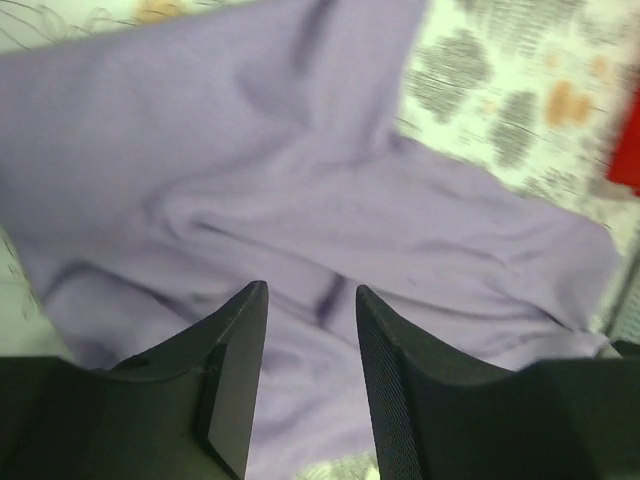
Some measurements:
- How far does the arm still need to advance before the fingertips are even with the lilac cloth at (187, 159), in centimeters? Answer in a sentence.
- Ignoring sideways offset, the lilac cloth at (187, 159) is ahead of the fingertips along the approach axis by 6.8 cm.
- Need to know: does aligning with the lilac cloth at (187, 159) require a leftward move of the jaws?
- Yes.
